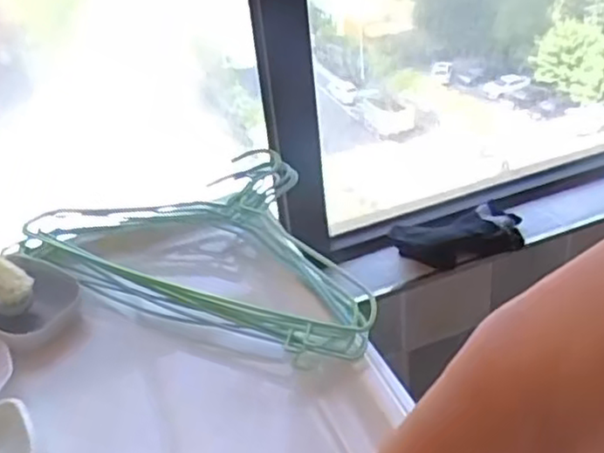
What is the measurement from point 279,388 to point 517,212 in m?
0.615

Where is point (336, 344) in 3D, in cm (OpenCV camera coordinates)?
(2.8, 9.3, 56.0)

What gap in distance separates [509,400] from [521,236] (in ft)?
2.573

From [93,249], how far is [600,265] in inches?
23.13

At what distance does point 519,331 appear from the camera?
28.5cm

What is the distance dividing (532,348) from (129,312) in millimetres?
443

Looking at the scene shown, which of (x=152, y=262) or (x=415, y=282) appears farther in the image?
(x=415, y=282)

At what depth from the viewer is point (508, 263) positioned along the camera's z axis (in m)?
1.013

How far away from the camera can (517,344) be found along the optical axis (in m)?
0.283

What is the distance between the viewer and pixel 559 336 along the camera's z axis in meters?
0.271

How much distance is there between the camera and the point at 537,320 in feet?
0.926

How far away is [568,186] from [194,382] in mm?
765

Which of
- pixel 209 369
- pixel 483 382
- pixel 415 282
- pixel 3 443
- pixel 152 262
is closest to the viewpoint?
pixel 483 382

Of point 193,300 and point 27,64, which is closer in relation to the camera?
point 193,300

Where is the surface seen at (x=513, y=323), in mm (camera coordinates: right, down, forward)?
(88, 40, 291)

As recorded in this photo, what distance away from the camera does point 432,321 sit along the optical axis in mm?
1023

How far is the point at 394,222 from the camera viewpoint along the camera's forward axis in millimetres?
1055

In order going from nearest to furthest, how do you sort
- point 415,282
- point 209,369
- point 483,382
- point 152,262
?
point 483,382
point 209,369
point 152,262
point 415,282

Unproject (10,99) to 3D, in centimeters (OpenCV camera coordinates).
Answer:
(-33.8, -14.7, 81.8)

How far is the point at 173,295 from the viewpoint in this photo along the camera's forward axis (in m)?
0.627

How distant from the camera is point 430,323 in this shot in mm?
1023

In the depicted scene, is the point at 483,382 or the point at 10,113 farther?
the point at 10,113
